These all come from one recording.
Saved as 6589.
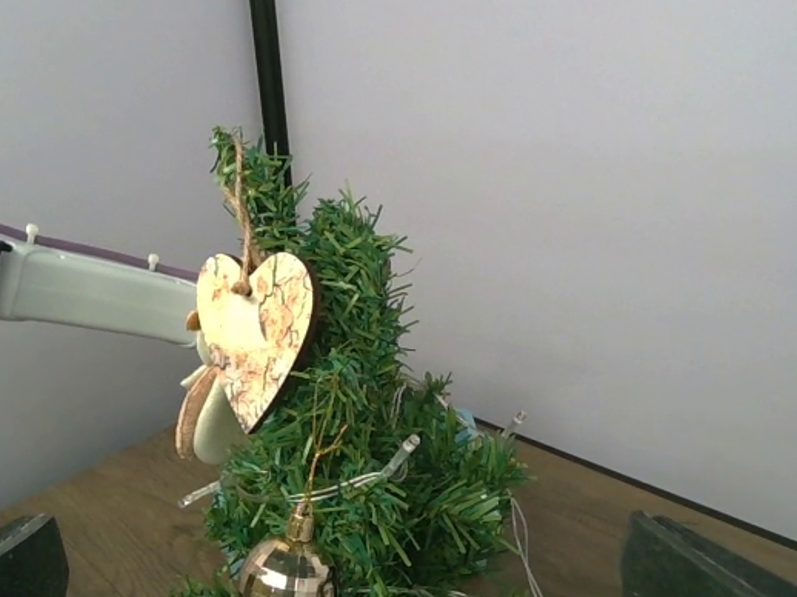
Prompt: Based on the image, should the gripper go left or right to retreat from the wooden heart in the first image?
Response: right

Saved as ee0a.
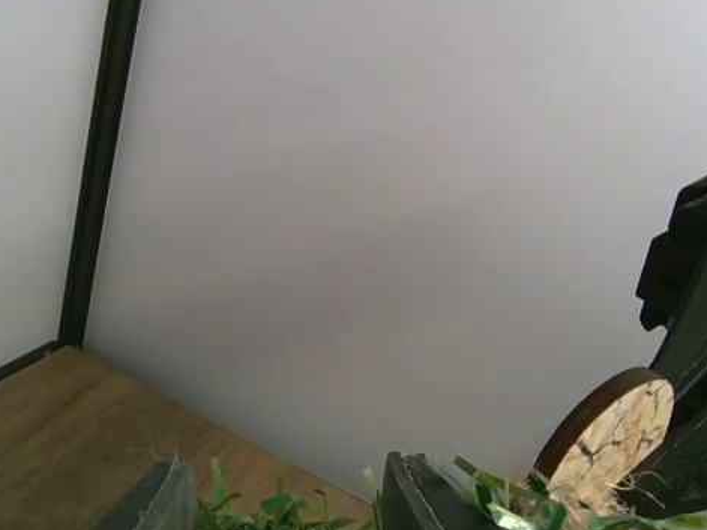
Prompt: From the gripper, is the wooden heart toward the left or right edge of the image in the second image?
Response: right

